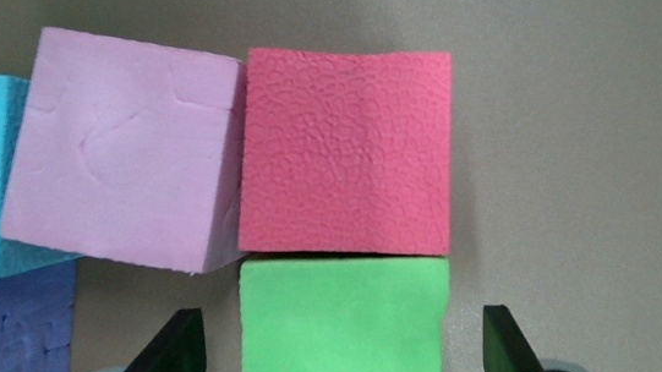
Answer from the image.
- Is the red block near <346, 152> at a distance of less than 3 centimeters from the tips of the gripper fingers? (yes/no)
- no
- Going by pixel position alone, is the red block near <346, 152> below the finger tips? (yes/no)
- no
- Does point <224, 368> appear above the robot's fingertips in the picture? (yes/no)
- no
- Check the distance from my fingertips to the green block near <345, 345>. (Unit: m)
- 0.037 meters
